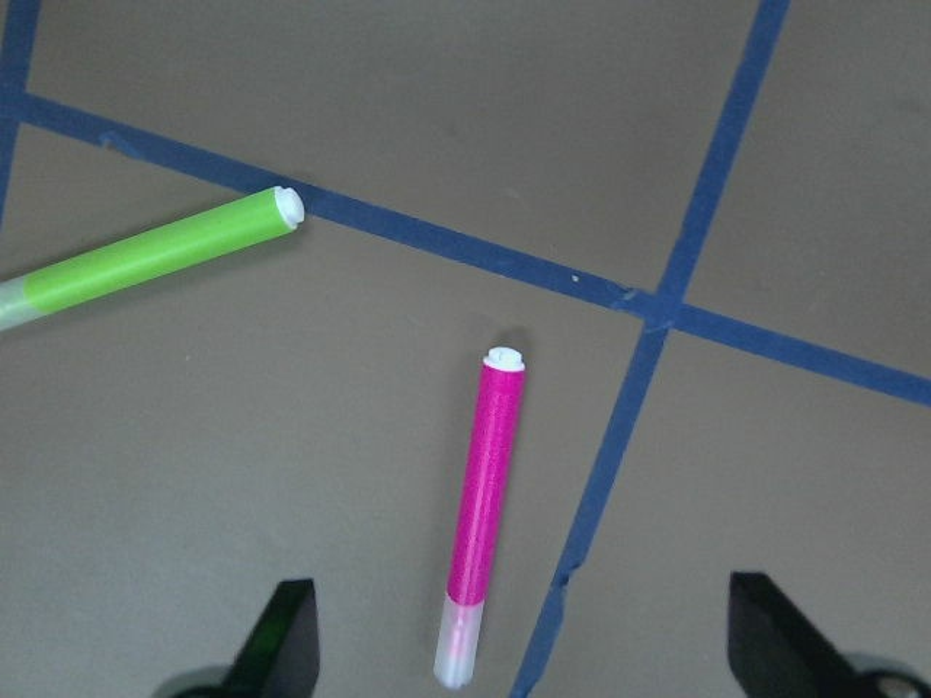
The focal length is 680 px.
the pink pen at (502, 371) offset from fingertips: Left: 0.0 cm, up: 4.1 cm, forward: 8.1 cm.
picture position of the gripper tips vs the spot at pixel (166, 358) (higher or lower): Lower.
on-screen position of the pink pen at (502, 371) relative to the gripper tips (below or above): Above.
